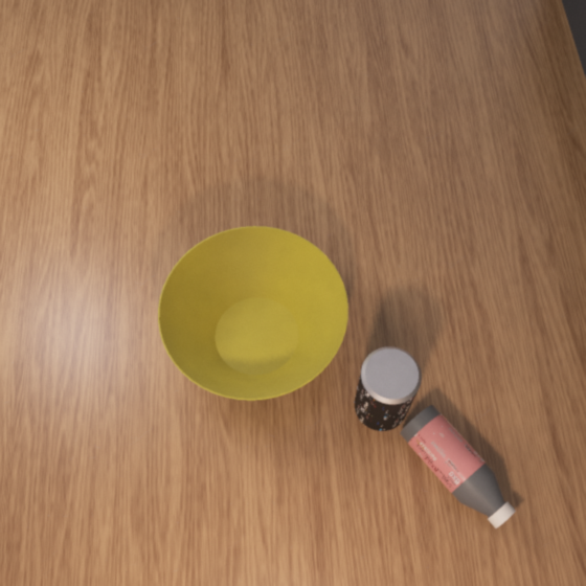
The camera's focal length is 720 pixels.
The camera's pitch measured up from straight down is 25°.
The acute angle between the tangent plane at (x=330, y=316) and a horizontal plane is 56°.
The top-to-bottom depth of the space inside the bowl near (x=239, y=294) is 85 mm.
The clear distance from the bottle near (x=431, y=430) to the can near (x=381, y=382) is 10 mm.
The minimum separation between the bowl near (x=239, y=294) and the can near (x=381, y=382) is 36 mm.
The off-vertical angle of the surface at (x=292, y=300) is 37°.
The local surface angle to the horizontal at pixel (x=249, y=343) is 0°.
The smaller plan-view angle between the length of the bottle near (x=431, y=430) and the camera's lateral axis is 52°.
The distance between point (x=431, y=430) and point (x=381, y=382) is 100 mm.
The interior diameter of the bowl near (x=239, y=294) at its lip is 222 mm.
